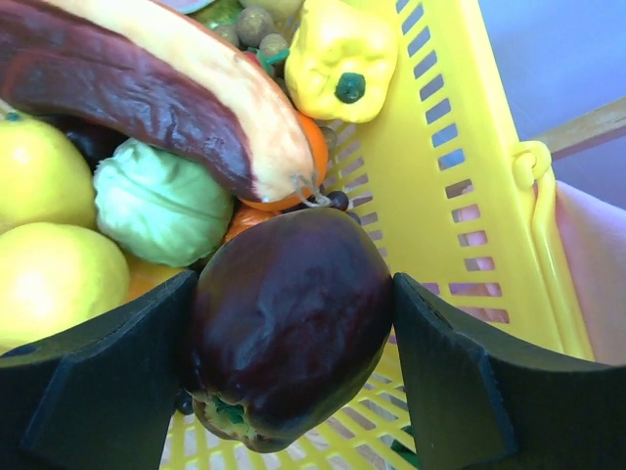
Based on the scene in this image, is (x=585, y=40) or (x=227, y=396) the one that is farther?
(x=585, y=40)

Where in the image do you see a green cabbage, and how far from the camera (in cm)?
(161, 206), 24.8 cm

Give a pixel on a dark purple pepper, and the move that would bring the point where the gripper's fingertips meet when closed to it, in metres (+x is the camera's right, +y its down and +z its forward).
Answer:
(289, 323), offset (0.000, 0.007, -0.038)

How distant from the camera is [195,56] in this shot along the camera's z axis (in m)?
0.22

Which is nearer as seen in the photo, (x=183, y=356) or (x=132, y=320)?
(x=132, y=320)

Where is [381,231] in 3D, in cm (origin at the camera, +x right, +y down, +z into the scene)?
(5.7, -0.1, 30.5)

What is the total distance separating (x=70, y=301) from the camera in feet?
0.68

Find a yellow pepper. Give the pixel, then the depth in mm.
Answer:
(340, 54), 235 mm

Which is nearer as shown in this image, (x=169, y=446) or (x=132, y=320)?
(x=132, y=320)

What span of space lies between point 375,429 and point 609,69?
0.33 meters

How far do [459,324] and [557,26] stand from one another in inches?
13.10

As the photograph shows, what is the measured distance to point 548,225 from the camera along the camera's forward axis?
0.19 metres

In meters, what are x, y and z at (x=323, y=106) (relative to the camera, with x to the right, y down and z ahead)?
(0.009, -0.083, 0.251)

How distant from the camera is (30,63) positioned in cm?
22.7

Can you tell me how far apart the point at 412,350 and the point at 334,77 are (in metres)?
0.18

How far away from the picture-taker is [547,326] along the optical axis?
0.19 meters

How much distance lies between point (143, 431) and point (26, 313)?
147 millimetres

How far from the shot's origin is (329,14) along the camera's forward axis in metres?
0.23

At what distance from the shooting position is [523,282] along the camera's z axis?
0.656 ft

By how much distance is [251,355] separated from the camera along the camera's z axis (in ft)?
0.35
